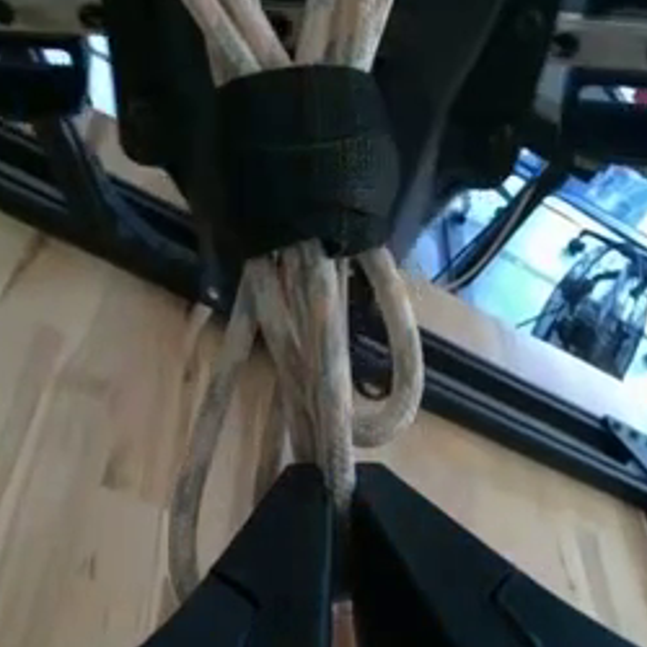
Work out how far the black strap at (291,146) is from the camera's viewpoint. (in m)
0.099 m or so.
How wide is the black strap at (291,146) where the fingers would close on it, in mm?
About 22 mm, judging by the image.
